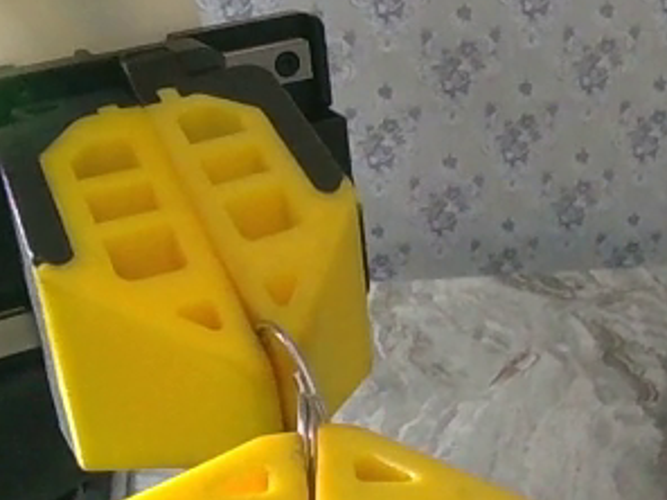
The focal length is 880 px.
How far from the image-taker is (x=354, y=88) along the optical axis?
693 mm

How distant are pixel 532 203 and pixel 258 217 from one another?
66.4 centimetres

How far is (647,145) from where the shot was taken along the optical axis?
0.760 meters

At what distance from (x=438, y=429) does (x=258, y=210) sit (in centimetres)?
46.6

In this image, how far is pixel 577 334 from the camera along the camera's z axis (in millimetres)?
671

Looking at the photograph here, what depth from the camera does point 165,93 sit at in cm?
15.8

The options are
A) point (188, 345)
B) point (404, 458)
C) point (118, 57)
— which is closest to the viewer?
point (404, 458)

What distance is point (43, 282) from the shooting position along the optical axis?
121 millimetres

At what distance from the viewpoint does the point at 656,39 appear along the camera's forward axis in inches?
27.90

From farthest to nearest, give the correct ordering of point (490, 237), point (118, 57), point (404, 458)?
point (490, 237) > point (118, 57) > point (404, 458)

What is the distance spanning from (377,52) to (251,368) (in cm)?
59.3

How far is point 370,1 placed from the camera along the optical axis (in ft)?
2.156

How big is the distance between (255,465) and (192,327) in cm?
3.4

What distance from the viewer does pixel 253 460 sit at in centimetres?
8.7

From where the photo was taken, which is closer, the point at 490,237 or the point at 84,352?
the point at 84,352

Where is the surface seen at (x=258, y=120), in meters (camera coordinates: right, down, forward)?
(-0.013, -0.023, 0.153)

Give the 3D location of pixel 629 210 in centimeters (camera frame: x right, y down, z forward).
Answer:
(26.3, -3.6, 79.3)

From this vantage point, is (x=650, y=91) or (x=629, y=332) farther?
(x=650, y=91)

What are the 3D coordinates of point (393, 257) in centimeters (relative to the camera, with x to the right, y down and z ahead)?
(5.2, 0.6, 78.3)

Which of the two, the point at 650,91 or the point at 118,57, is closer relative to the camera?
the point at 118,57

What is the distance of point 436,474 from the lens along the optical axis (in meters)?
0.083

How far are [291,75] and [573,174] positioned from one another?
60.7 centimetres

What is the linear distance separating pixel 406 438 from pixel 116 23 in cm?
44.2
